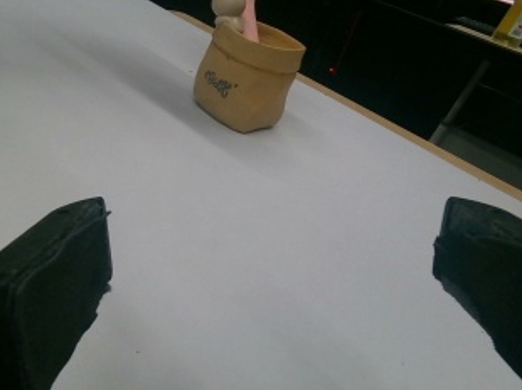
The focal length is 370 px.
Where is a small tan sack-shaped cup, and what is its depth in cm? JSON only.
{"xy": [248, 69], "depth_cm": 28.6}
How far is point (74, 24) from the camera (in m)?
0.430
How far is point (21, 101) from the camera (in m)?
0.264
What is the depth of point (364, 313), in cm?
18.9
